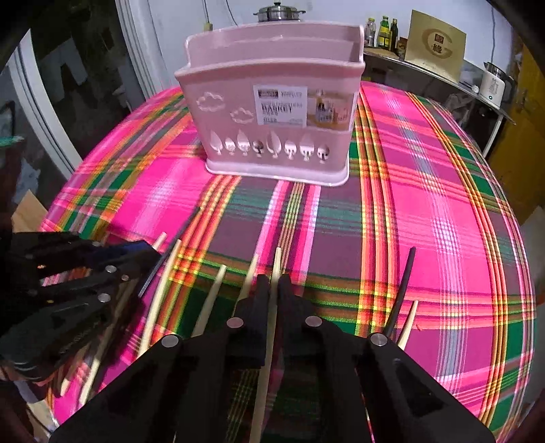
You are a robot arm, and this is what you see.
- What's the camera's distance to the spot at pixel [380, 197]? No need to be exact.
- 7 in
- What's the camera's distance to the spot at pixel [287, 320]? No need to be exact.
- 3 in
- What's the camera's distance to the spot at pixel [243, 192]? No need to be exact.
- 7 in
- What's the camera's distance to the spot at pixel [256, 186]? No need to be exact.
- 7 in
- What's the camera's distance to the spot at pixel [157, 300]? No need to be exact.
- 5 in
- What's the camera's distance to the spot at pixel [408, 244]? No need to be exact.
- 5 in
